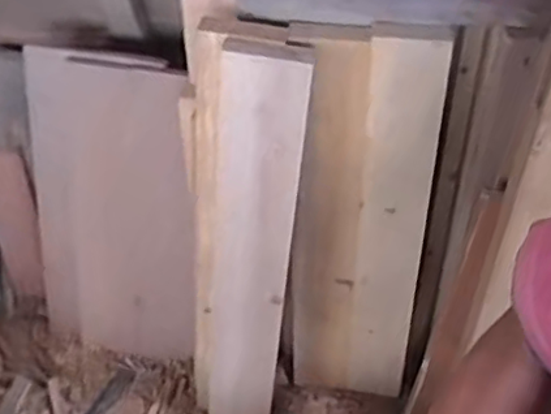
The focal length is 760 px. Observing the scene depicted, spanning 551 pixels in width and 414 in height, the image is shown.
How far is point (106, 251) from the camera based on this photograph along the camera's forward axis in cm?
139.2

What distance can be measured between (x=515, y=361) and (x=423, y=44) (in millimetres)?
527

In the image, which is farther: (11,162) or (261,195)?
(11,162)

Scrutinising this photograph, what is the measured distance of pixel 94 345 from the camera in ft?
4.949

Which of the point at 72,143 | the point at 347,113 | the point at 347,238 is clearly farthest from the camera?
the point at 72,143

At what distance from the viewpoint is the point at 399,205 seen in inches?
43.51

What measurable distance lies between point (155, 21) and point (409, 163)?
1.802 ft

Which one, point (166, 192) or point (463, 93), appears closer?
point (463, 93)

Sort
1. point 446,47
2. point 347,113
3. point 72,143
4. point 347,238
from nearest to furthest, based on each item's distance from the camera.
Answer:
1. point 446,47
2. point 347,113
3. point 347,238
4. point 72,143

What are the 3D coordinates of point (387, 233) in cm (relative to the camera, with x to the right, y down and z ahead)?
(16.9, 4.0, 113.9)

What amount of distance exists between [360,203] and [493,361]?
64.3cm

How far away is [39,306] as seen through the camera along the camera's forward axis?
1.605 meters

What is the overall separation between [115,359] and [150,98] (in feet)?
1.787

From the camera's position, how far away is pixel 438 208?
3.871 feet

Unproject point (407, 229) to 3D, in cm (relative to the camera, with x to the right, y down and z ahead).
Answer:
(19.7, 3.4, 112.9)

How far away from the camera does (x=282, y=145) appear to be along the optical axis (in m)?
0.962

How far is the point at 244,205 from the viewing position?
104.7cm

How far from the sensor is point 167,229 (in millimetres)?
1351

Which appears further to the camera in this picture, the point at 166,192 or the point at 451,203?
the point at 166,192

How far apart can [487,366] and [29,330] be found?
4.097ft

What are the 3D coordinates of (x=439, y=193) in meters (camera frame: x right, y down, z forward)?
(0.255, -0.021, 1.165)

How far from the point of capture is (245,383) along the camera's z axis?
1256mm

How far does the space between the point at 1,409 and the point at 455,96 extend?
0.992m
